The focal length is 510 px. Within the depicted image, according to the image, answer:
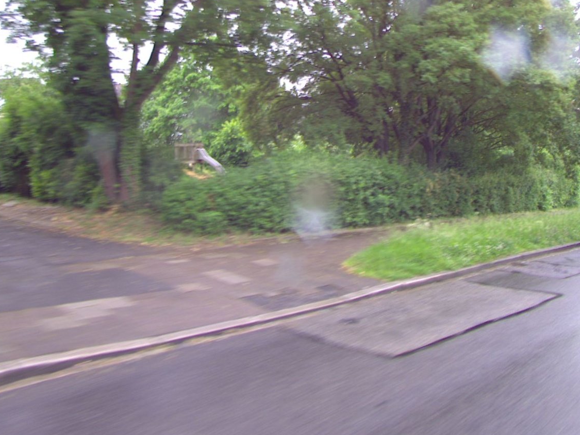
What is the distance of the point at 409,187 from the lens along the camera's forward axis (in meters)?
15.7

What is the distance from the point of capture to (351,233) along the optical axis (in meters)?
12.7

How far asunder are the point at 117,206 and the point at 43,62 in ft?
12.6

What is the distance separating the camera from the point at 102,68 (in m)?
12.3

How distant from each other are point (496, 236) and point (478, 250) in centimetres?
145

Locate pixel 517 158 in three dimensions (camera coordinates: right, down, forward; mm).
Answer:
(11295, -2886, 26586)

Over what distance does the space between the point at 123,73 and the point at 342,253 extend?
20.1 feet

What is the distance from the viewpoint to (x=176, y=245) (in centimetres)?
1001

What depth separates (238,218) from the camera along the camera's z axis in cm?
1114

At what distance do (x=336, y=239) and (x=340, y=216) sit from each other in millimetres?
1909

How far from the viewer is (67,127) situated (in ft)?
40.2

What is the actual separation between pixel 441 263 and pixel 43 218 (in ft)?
32.3

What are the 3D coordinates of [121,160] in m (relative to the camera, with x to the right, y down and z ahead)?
(-4.23, -1.36, 12.41)

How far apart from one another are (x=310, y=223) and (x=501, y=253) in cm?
410

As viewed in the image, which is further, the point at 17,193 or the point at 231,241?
the point at 17,193

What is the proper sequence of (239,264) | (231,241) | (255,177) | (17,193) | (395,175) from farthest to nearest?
(17,193)
(395,175)
(255,177)
(231,241)
(239,264)

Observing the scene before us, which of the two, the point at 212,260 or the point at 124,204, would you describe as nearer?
the point at 212,260

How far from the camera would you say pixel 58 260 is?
26.7 feet

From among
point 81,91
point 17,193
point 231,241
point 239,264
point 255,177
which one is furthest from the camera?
point 17,193

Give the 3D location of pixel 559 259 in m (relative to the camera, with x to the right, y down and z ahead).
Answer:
(5.53, 0.81, 11.22)

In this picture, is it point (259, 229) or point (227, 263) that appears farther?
point (259, 229)

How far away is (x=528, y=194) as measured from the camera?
25.3 metres

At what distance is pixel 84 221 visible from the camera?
40.1 ft
